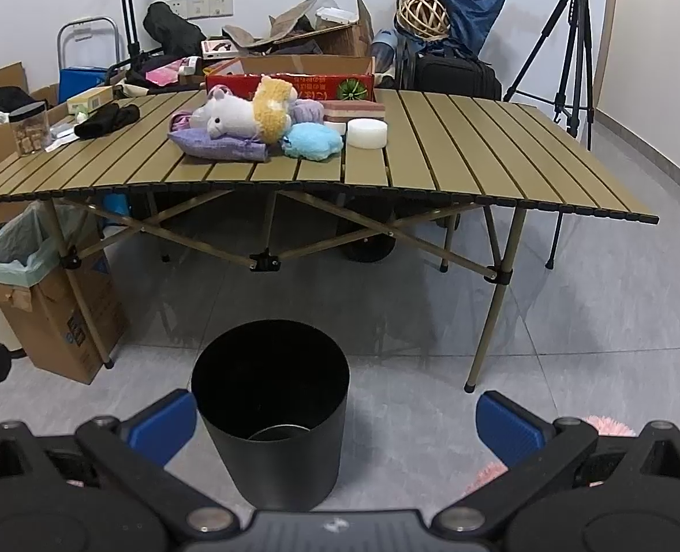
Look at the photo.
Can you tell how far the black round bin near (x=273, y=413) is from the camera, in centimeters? Estimated at 77.5 cm.
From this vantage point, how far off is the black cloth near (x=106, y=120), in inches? About 28.3 in.
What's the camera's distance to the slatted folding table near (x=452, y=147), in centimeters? Estimated at 65.2 cm.
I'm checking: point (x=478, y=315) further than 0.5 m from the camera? Yes.
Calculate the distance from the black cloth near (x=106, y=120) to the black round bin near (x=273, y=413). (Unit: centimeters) Close to 66.4 cm.
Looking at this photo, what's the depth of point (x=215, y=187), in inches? Close to 21.2 in.
